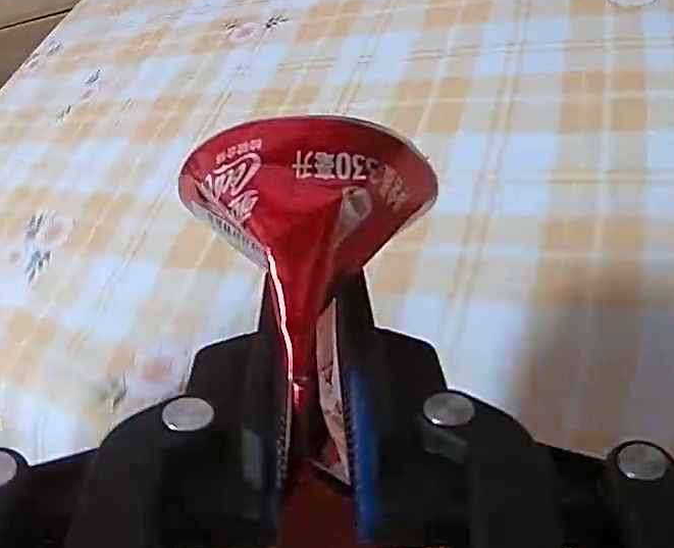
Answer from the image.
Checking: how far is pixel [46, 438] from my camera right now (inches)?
12.9 in
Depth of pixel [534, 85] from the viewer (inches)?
13.2 in
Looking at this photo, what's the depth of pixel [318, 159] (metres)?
0.107 m
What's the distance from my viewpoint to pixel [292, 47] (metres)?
0.453 m
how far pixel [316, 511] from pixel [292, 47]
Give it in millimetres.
411 mm
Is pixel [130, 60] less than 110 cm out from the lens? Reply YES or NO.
YES
